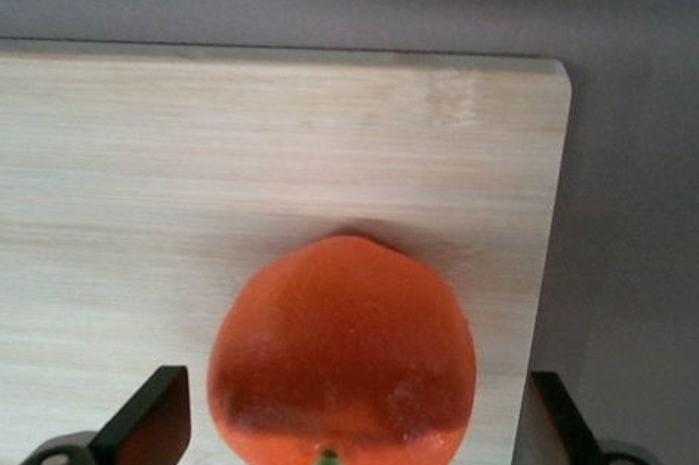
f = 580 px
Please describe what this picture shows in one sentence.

A round, orange-red object resembling a fruit or vegetable rests on a pale wooden board upon a grey surface, with two dark gripper fingers visible near the bottom of the view.

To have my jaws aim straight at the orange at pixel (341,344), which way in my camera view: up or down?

Up

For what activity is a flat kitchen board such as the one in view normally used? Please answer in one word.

Cutting

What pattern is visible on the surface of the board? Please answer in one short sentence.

The board displays a fine, streaked wood grain.

